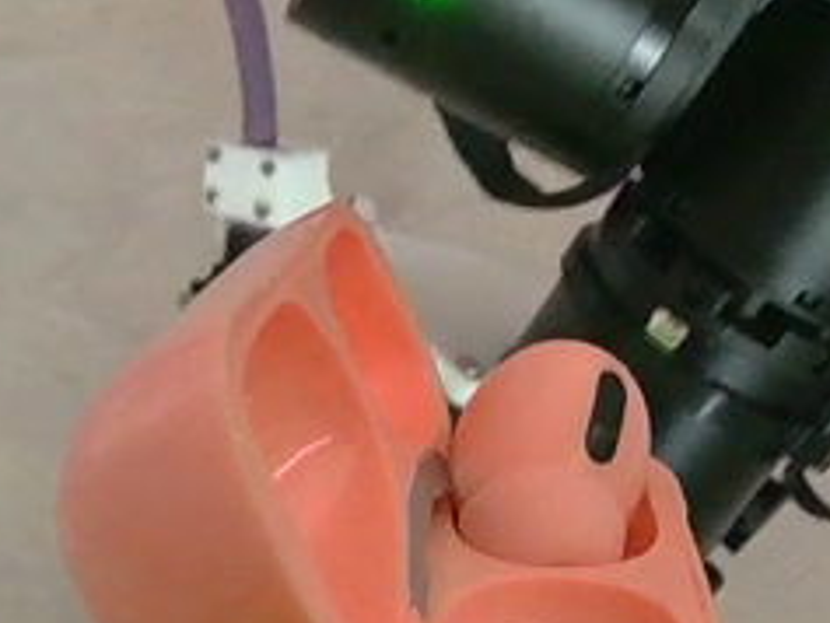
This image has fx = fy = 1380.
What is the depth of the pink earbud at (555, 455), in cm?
10.6
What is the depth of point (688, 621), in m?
0.084
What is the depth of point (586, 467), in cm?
9.8
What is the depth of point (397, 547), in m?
0.081
